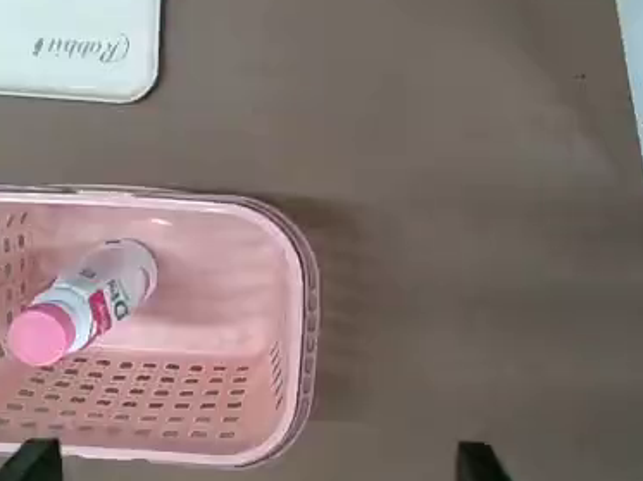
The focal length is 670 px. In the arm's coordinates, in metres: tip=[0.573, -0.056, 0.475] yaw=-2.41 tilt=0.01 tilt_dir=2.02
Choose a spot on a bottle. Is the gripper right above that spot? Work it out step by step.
Bottle: at (92, 297)
Going straight down, the gripper lands at: (296, 245)
Error right in the picture ~ -0.149 m
Error up in the picture ~ -0.040 m
Picture right, in the arm's axes = (cos(yaw), sin(yaw)) = (cos(-2.41), sin(-2.41)) = (-0.744, -0.668)
Picture up, in the arm's axes = (-sin(yaw), cos(yaw)) = (0.668, -0.744)
Move = error right * picture right + error up * picture up = -0.149 * (-0.744, -0.668) + (-0.040) * (0.668, -0.744) = (0.084, 0.129) m
New position = tip + move = (0.573, -0.056) + (0.084, 0.129) = (0.657, 0.073) m
Length of the move = sqrt(0.084**2 + 0.129**2) = 0.154 m
Lined up (within 0.02 m)? 0.154 >= 0.02, so no
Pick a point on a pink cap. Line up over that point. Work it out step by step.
Pink cap: at (42, 331)
Going straight down, the gripper lands at: (296, 245)
Error right in the picture ~ -0.166 m
Error up in the picture ~ -0.051 m
Picture right, in the arm's axes = (cos(yaw), sin(yaw)) = (cos(-2.41), sin(-2.41)) = (-0.744, -0.668)
Picture up, in the arm's axes = (-sin(yaw), cos(yaw)) = (0.668, -0.744)
Move = error right * picture right + error up * picture up = -0.166 * (-0.744, -0.668) + (-0.051) * (0.668, -0.744) = (0.089, 0.149) m
New position = tip + move = (0.573, -0.056) + (0.089, 0.149) = (0.662, 0.093) m
Length of the move = sqrt(0.089**2 + 0.149**2) = 0.174 m
Lined up to begin with (within 0.02 m)? 0.174 >= 0.02, so no
